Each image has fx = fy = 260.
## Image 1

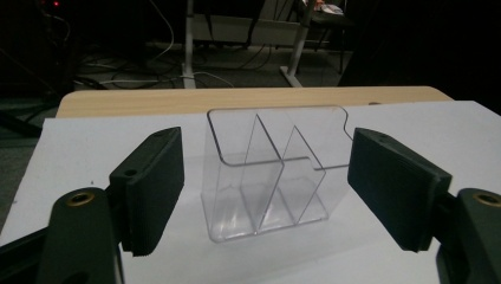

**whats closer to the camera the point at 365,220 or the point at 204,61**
the point at 365,220

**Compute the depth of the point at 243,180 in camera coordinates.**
184 mm

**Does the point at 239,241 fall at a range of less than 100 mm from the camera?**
no

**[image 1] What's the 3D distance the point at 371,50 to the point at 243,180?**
1350 mm

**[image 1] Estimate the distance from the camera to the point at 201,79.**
1648 mm

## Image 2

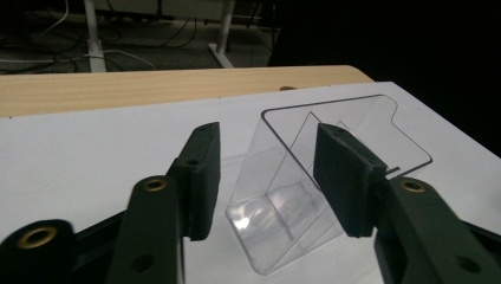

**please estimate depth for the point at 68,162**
201 mm

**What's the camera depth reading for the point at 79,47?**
1385 mm

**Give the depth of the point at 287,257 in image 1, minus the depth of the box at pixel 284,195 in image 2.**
86 mm

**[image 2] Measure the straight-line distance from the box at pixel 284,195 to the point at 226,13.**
1568 mm

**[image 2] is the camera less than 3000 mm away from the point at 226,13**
yes

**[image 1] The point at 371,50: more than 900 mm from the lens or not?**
yes

